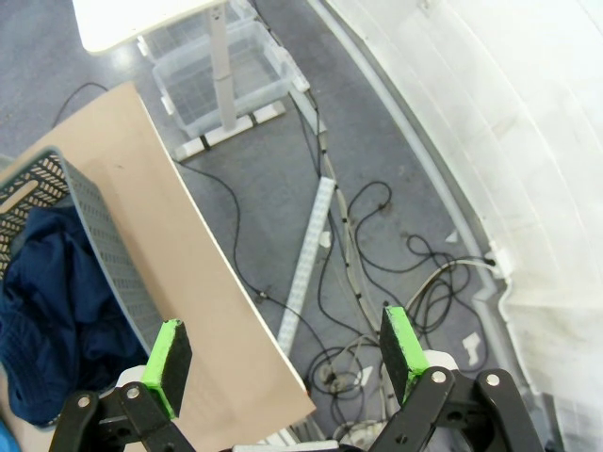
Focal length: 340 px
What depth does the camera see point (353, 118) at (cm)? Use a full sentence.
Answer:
The camera is separated from point (353, 118) by 147.1 centimetres.
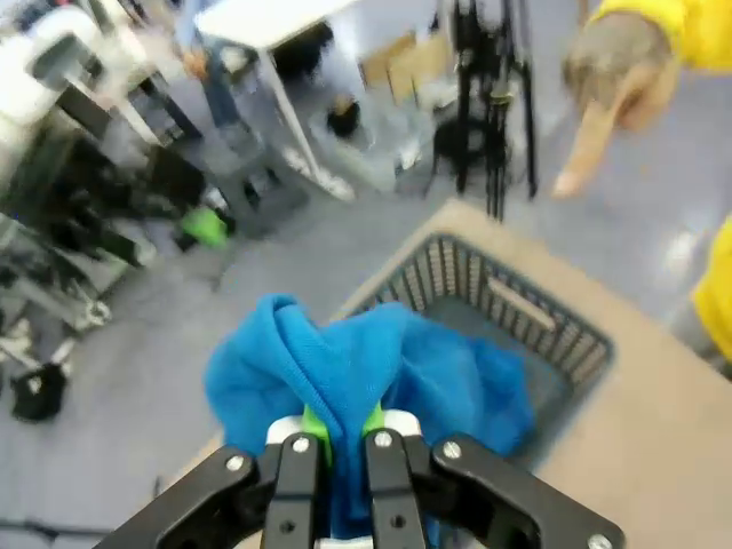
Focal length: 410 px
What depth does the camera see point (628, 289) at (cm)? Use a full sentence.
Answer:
The camera is separated from point (628, 289) by 132.4 centimetres.
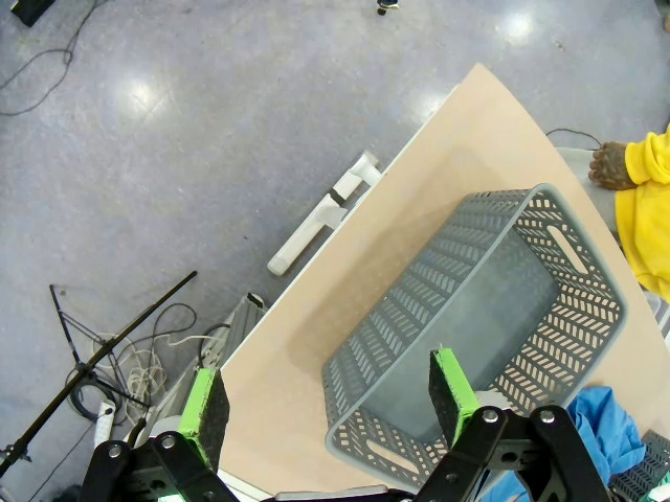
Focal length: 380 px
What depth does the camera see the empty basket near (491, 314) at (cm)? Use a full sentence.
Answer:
The camera is separated from the empty basket near (491, 314) by 43.7 centimetres.
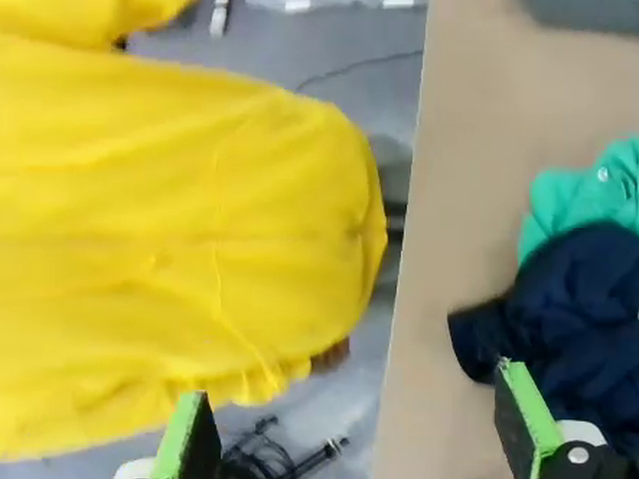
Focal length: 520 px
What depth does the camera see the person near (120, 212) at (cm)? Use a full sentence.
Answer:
The camera is separated from the person near (120, 212) by 47.5 centimetres.
